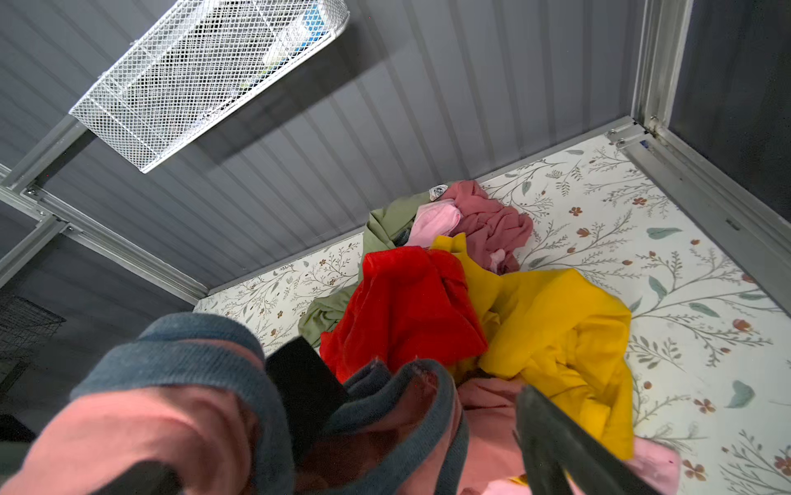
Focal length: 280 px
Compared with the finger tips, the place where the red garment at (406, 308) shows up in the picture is higher.
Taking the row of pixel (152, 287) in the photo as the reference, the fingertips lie below it.
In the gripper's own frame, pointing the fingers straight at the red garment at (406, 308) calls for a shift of 0.03 metres to the right and 0.11 metres down.
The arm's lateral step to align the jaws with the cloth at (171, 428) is 0.05 metres to the left.
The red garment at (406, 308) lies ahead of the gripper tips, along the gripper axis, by 0.18 metres.
